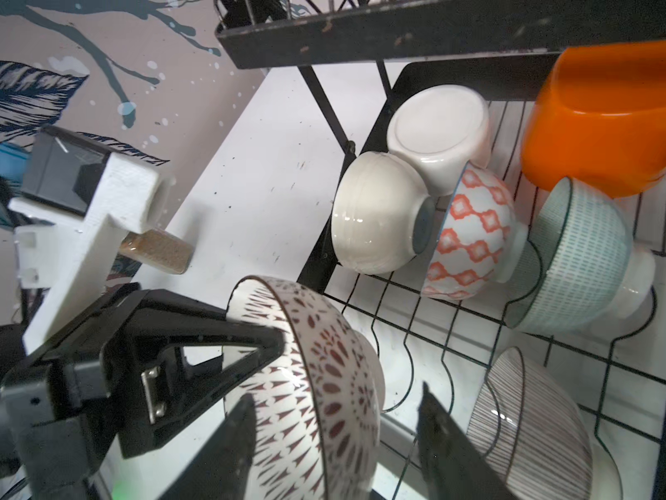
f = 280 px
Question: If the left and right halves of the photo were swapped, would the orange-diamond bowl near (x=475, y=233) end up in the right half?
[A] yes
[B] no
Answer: [B]

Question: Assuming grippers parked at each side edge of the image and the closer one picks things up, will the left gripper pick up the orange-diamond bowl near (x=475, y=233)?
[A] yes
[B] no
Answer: [B]

